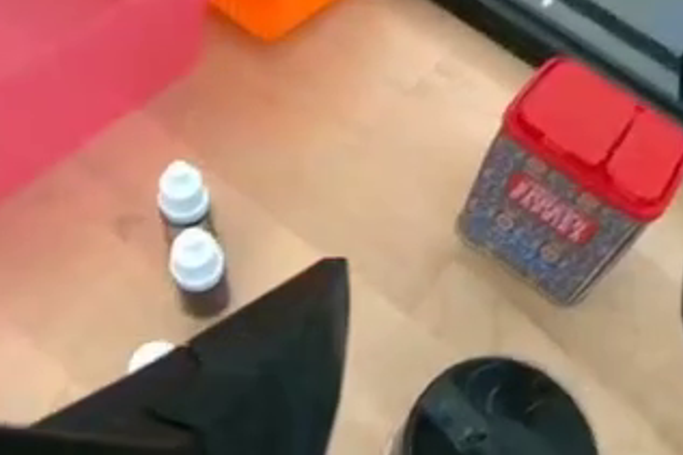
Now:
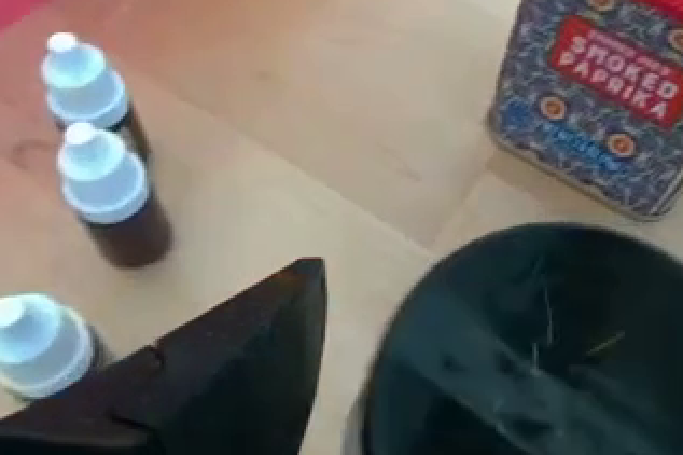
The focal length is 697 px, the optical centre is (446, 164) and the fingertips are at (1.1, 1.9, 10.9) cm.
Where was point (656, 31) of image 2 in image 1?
[571, 191]
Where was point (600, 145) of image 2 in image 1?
[535, 251]
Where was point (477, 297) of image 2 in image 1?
[464, 387]
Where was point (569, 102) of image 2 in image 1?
[516, 220]
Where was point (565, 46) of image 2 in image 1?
[513, 187]
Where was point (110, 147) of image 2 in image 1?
[207, 245]
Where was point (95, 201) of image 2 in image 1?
[192, 277]
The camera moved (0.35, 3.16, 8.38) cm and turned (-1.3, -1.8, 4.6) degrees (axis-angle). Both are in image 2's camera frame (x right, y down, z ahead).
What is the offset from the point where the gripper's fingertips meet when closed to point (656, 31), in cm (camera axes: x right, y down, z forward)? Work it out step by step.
Same point in image 1: (571, 191)
Lens distortion: small
Corrected for the turn = (571, 191) rotated by (1.3, 1.8, -4.6) degrees = (595, 164)
Shift in y = 164 - 31 = 133 px
Pixels from centre = 164 - 164 = 0 px
Depth = (focal length * move down - pixels from centre * move ahead) / shift = (697 * 3.16 - 0 * 8.38) / 133 = (2202.52 - 0) / 133 = 2202.52 / 133 = 16.6 cm
Right of the camera = (x - centre x) * depth / focal length = (656 - 446) * 16.6 / 697 = 5.0 cm
Down from the camera = (y - centre y) * depth / focal length = (31 - 164) * 16.6 / 697 = -3.2 cm
From the fingertips = (right, down, depth) - fingertips = (5.0, -3.2, 16.6) - (1.1, 1.9, 10.9) = (3.9, -5.1, 5.7) cm
Would closing now pinch that exact spot? no
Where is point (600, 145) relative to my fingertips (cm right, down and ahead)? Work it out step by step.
Same point in image 1: (535, 251)
Lens distortion: small
Corrected for the turn = (535, 251) rotated by (1.3, 1.8, -4.6) degrees = (563, 227)
Shift in y = 227 - 145 = 82 px
Pixels from centre = 227 - 164 = 63 px
Depth = (focal length * move down - pixels from centre * move ahead) / shift = (697 * 3.16 - 63 * 8.38) / 82 = (2202.52 - 527.94) / 82 = 1674.58 / 82 = 20.4 cm
Right of the camera = (x - centre x) * depth / focal length = (600 - 446) * 20.4 / 697 = 4.5 cm
Down from the camera = (y - centre y) * depth / focal length = (145 - 164) * 20.4 / 697 = -0.6 cm
From the fingertips = (right, down, depth) - fingertips = (4.5, -0.6, 20.4) - (1.1, 1.9, 10.9) = (3.4, -2.5, 9.5) cm
Would closing now pinch that exact spot? no
